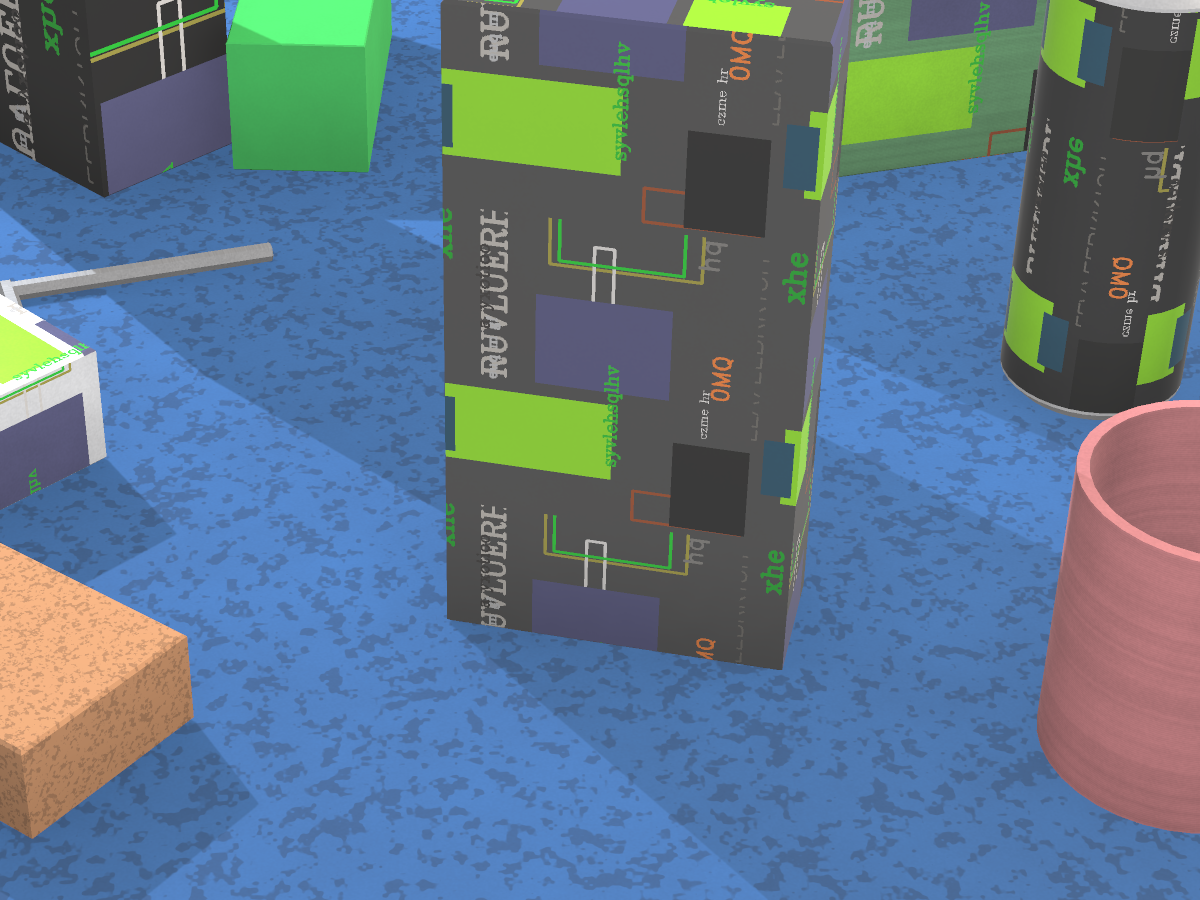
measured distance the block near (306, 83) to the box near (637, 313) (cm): 28.1
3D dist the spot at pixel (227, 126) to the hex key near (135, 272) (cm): 9.5
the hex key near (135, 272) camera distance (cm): 79.0
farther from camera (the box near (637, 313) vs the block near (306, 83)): block
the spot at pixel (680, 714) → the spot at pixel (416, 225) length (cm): 25.5
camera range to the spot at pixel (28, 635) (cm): 60.3
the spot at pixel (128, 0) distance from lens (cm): 81.1
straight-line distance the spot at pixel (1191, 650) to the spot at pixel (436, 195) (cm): 35.7
